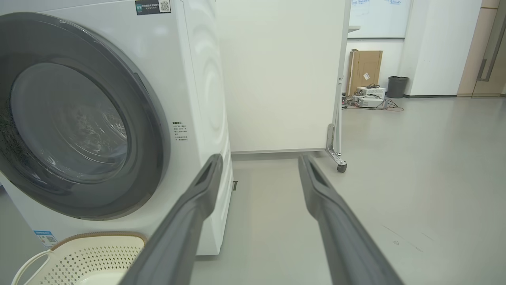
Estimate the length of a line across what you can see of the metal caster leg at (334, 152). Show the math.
Physical size ≈ 23.5 cm
Opposite edges: (327, 131), (341, 172)
Apparent size = √((341 - 327)² + (172 - 131)²) = 43 px
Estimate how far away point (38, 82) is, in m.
0.407
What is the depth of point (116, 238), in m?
0.530
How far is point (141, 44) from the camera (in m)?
0.352
